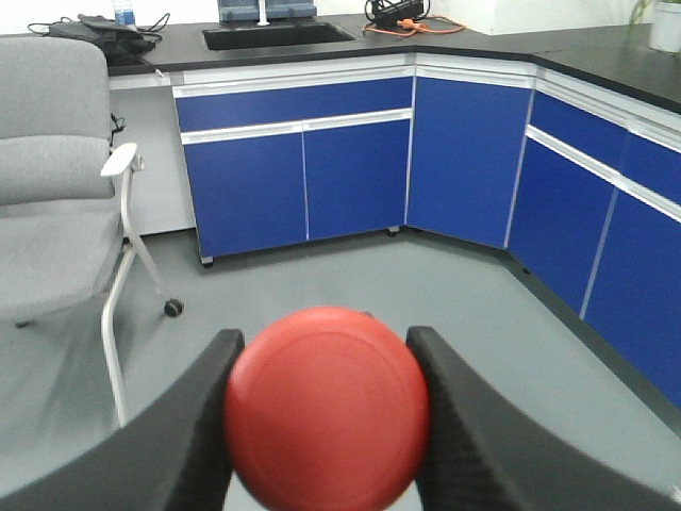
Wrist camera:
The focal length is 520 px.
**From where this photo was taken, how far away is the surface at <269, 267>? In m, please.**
1.964

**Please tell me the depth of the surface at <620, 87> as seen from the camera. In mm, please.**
1257

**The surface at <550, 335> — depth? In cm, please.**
160.0

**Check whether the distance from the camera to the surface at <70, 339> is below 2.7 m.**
Yes

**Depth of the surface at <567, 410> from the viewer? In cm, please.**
135.9

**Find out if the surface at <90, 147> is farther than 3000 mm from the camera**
No

